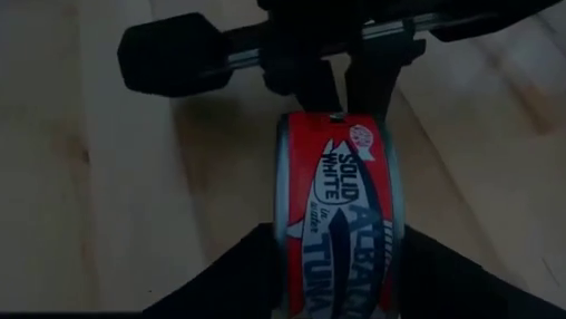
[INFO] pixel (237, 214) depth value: 17.6 cm.
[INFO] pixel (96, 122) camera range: 20.0 cm.
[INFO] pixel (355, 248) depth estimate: 8.7 cm.
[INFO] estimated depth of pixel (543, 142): 20.9 cm.
